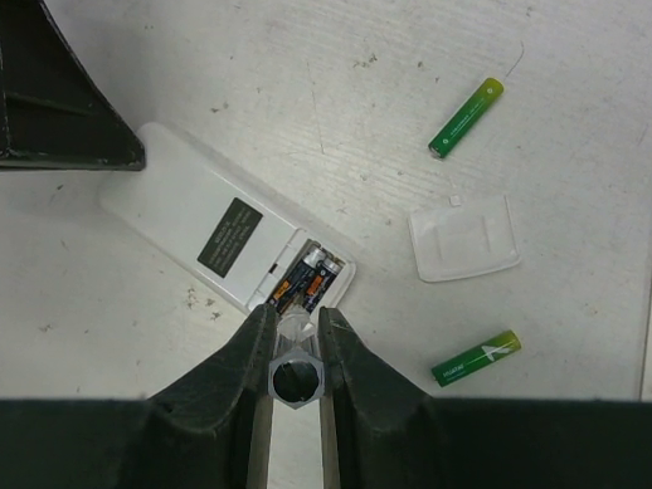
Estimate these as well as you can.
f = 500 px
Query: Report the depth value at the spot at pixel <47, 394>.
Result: It's 27.0cm away.
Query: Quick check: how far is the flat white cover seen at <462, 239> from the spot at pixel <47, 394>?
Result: I get 24.2cm.
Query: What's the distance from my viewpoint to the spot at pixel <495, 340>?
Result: I'd say 23.8cm.
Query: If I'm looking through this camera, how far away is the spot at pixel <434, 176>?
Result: Somewhere near 24.7cm.
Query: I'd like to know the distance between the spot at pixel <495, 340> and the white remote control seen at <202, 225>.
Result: Somewhere around 15.2cm.
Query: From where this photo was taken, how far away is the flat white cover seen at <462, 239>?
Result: 24.4cm from the camera.
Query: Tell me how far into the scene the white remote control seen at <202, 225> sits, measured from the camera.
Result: I'd say 24.2cm.
